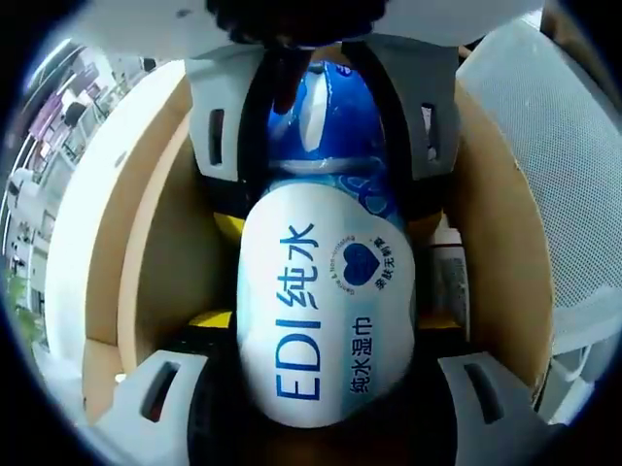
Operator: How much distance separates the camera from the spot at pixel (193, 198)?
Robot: 91mm
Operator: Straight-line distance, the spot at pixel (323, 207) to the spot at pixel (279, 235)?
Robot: 22mm
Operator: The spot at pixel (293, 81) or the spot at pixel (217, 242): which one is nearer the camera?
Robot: the spot at pixel (293, 81)
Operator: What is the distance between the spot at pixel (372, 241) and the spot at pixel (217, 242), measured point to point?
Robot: 87mm
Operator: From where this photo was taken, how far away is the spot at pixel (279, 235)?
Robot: 87mm
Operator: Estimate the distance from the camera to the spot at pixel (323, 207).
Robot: 88mm
